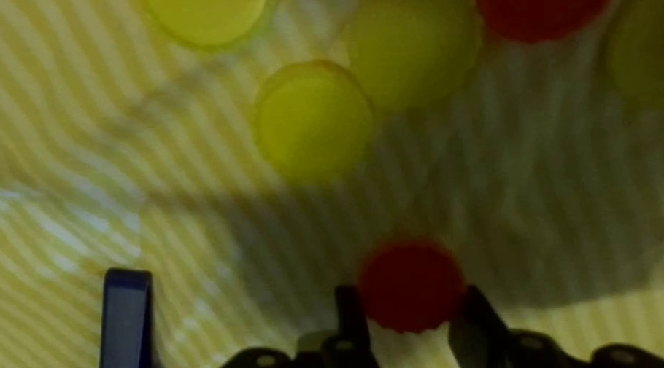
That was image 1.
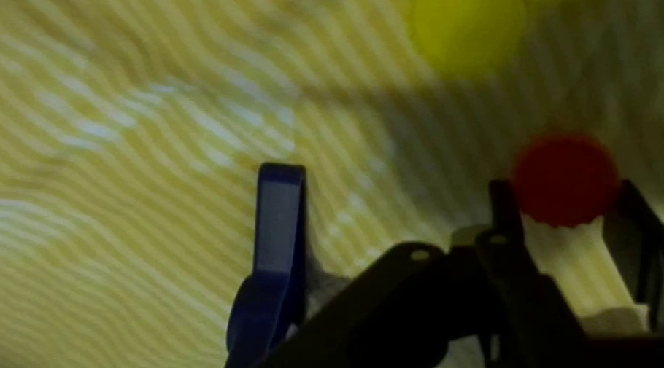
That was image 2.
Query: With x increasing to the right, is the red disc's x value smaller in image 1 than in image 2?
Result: yes
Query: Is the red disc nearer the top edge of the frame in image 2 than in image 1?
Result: yes
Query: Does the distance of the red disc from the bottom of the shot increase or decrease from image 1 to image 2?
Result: increase
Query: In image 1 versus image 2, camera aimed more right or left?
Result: right
